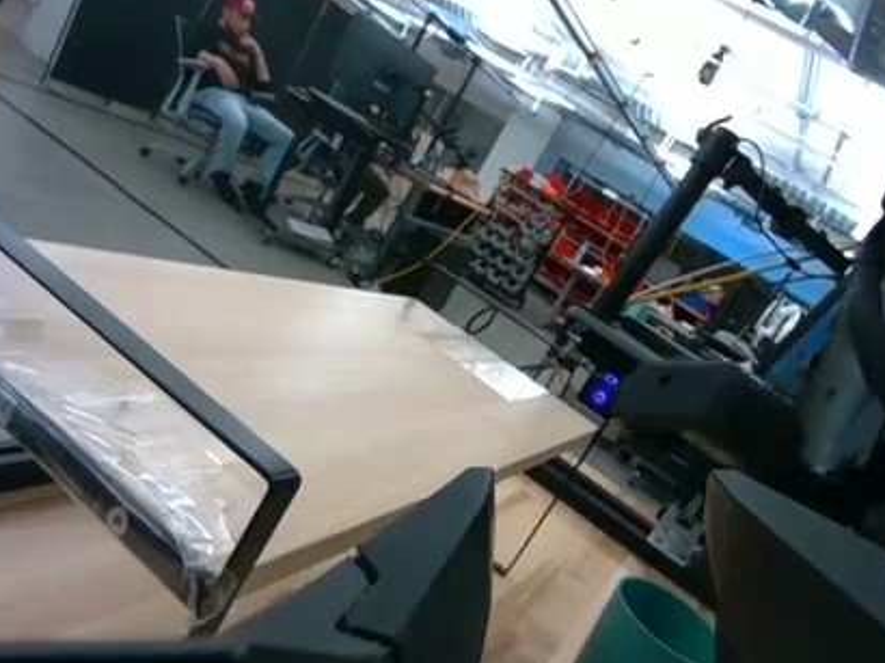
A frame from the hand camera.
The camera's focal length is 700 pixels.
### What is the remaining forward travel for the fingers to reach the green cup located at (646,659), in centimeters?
It's 22.5 cm.

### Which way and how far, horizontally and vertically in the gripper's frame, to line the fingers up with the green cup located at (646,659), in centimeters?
Shift 5.1 cm to the right and 23.4 cm down.

